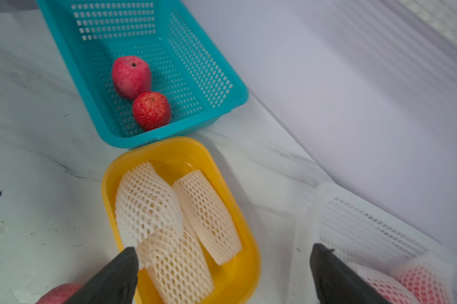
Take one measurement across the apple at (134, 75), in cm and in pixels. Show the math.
True size: about 7.0 cm
Edges: (113, 81), (150, 72)
Size in pixels = sqrt((150 - 113)^2 + (81 - 72)^2) = 38 px
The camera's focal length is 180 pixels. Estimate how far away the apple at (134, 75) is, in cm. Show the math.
Depth = focal length * true size / size in pixels = 180 * 7.0 / 38 = 33.2 cm
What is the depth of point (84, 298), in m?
0.063
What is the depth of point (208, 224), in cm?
26.9
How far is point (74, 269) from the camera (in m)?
0.246
